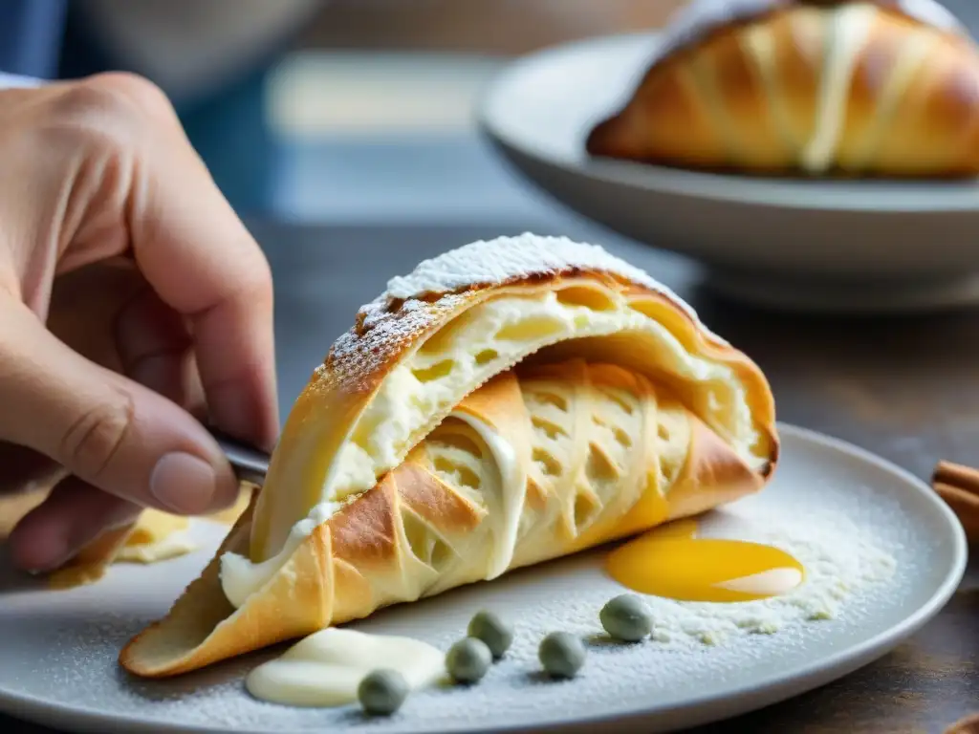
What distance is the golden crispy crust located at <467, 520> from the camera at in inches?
16.4 inches
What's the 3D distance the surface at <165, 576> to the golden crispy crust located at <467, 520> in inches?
2.5 inches
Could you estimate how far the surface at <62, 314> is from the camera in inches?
19.8 inches
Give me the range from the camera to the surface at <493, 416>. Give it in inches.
16.8 inches
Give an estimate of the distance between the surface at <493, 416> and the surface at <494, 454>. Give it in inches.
0.4 inches
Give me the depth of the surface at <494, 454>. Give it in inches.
16.6 inches
